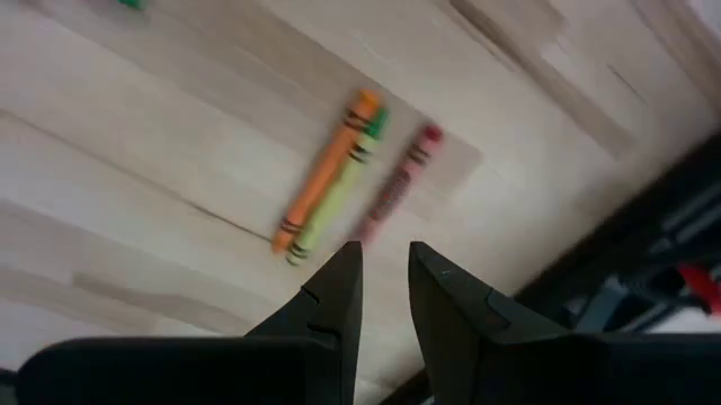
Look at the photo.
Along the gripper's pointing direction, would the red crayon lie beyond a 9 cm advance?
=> No
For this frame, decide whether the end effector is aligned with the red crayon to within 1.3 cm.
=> No
